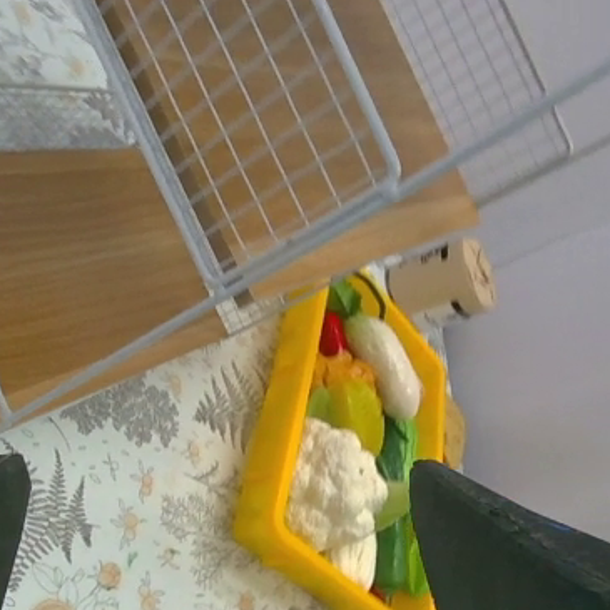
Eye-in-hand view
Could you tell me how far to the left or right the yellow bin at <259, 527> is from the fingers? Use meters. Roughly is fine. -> Right: 0.03 m
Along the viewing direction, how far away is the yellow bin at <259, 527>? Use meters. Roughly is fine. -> 0.52 m
